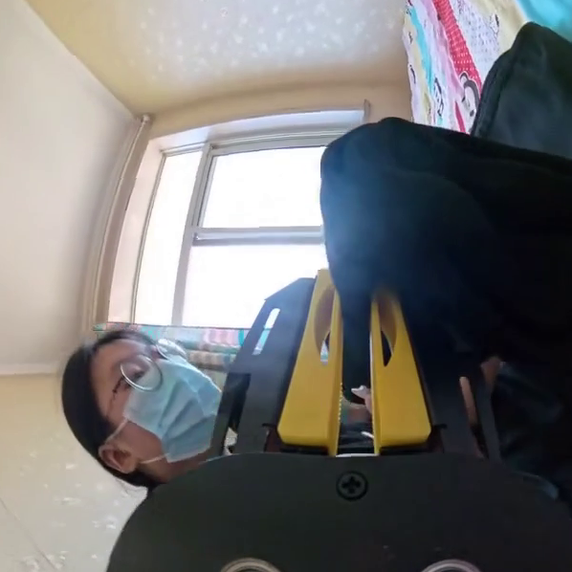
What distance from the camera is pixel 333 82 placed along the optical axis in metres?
1.793

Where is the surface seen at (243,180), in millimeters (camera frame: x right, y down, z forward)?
(-389, -885, 2192)

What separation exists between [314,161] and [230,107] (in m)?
0.933

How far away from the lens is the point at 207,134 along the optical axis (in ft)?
7.385

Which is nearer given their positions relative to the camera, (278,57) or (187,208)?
(278,57)

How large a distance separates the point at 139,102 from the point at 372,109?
227.2cm

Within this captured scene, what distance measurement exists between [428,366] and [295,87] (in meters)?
2.477

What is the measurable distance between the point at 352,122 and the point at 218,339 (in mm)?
1878

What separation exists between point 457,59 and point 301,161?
5.401 feet

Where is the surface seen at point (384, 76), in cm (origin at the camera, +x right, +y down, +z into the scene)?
(67.4, -165.5, 160.5)

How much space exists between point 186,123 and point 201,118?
0.562 ft

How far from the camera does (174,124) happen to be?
224.6 centimetres

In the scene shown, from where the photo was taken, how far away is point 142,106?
2.223 metres

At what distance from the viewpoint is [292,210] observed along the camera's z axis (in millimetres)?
2002

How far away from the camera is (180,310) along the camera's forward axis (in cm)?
216.5

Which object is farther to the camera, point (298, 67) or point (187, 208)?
point (187, 208)

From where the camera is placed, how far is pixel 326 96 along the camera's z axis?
180.7 centimetres

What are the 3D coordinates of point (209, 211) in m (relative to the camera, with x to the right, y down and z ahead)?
(-0.679, -0.623, 2.248)

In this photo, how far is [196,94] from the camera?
2081 mm

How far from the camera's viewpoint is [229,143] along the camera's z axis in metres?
2.279
